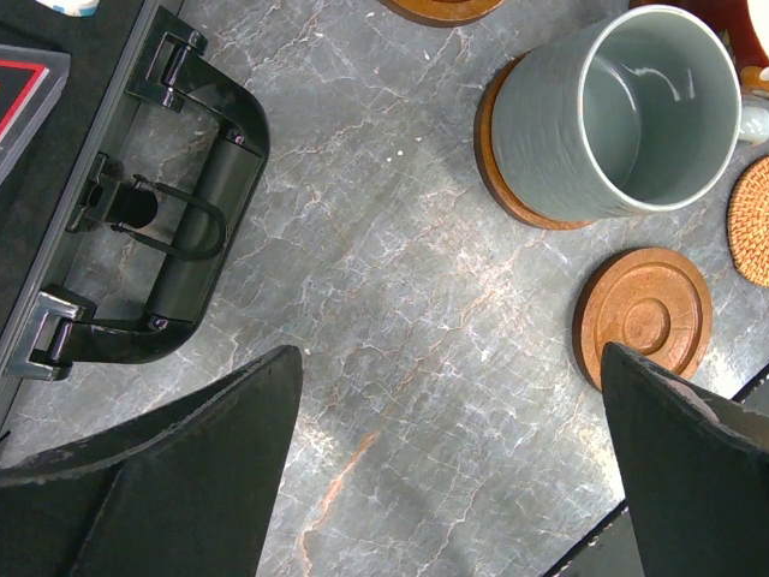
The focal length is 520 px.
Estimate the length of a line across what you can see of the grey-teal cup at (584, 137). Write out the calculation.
Real size ≈ 12.1 cm
Opposite edges: (502, 171), (736, 75)
Apparent size = √((736 − 502)² + (171 − 75)²) = 253 px
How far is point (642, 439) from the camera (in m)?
0.117
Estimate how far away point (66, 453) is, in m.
0.076
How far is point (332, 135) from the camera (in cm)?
27.8
